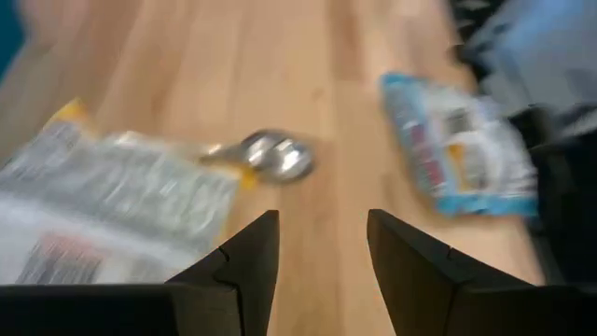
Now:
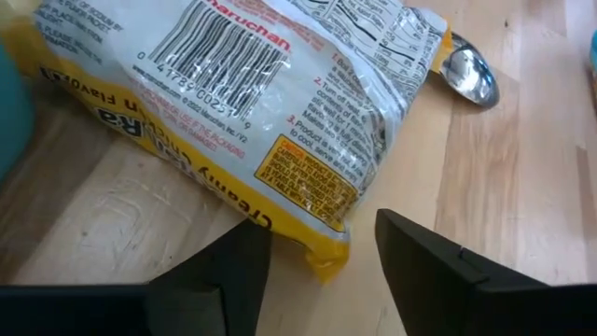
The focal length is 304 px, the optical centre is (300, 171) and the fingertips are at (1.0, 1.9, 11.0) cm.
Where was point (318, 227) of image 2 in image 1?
out of view
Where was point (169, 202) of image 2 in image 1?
out of view
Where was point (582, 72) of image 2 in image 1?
[381, 109]
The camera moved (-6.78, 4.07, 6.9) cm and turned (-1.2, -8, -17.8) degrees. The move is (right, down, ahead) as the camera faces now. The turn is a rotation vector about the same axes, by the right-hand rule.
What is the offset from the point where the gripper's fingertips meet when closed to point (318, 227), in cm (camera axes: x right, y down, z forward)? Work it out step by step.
In image 1: out of view, so can't triangulate
Estimated depth ~ 8.6 cm
Right of the camera = (x - centre x) * depth / focal length = (318 - 300) * 8.6 / 304 = 0.5 cm
Down from the camera = (y - centre y) * depth / focal length = (227 - 171) * 8.6 / 304 = 1.6 cm
From the fingertips = (right, down, depth) - fingertips = (0.5, 1.6, 8.6) - (1.0, 1.9, 11.0) = (-0.5, -0.3, -2.4) cm
Between the fingers? maybe
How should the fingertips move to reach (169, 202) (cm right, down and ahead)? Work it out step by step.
In image 1: out of view, so can't triangulate
Estimated depth ~ 10.5 cm
Right of the camera = (x - centre x) * depth / focal length = (169 - 300) * 10.5 / 304 = -4.5 cm
Down from the camera = (y - centre y) * depth / focal length = (202 - 171) * 10.5 / 304 = 1.1 cm
From the fingertips = (right, down, depth) - fingertips = (-4.5, 1.1, 10.5) - (1.0, 1.9, 11.0) = (-5.5, -0.8, -0.5) cm
Between the fingers? no
